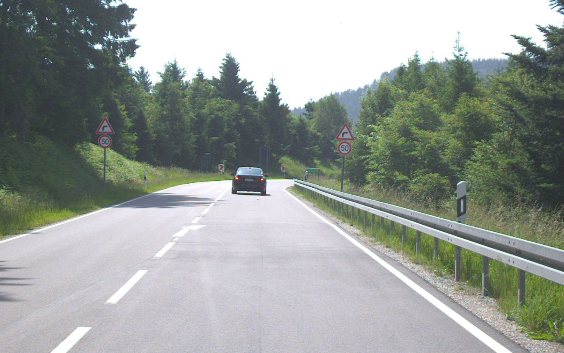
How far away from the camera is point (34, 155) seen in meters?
47.8

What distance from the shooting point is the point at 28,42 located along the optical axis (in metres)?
52.8

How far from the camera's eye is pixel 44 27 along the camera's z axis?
53100 millimetres

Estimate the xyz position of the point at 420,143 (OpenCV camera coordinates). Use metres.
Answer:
(6.76, -1.58, 58.55)

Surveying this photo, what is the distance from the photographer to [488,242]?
15.0 meters

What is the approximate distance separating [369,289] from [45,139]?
39816 millimetres

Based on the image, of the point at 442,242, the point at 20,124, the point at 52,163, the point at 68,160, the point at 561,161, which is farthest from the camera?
the point at 68,160

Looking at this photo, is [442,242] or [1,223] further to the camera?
[1,223]

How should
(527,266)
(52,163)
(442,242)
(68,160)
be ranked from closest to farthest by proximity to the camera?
(527,266)
(442,242)
(52,163)
(68,160)

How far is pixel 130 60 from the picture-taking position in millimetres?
68052

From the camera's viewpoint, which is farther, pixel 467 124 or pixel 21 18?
pixel 467 124

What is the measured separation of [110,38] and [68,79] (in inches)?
129

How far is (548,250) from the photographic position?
13562 millimetres

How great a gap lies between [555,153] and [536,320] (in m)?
25.3

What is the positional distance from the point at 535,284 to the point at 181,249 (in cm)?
932

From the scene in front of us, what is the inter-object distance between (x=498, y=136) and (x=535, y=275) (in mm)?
43495

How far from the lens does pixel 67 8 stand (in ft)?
175

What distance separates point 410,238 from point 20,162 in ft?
85.9

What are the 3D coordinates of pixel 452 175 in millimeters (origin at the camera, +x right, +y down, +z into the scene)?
(7786, -56, 54830)

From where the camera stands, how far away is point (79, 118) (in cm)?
6330

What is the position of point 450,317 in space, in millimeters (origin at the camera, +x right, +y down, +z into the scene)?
(1702, 1409, 12092)

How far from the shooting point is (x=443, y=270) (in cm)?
1763
